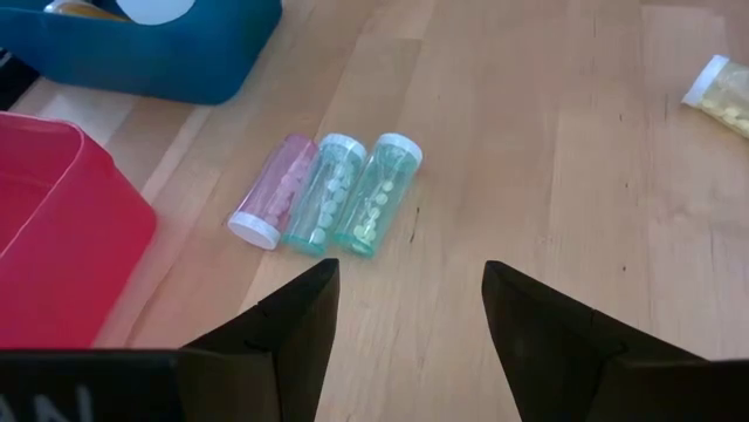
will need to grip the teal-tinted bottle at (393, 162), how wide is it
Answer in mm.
24 millimeters
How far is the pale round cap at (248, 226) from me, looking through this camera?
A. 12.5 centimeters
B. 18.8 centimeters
B
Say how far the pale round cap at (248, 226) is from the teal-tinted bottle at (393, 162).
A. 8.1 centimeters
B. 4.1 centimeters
A
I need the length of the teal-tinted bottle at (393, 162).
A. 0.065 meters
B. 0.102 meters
A
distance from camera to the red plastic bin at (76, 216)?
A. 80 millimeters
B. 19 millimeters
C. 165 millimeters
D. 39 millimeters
C
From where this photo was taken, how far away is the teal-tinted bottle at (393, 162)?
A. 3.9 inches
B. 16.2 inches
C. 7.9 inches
C
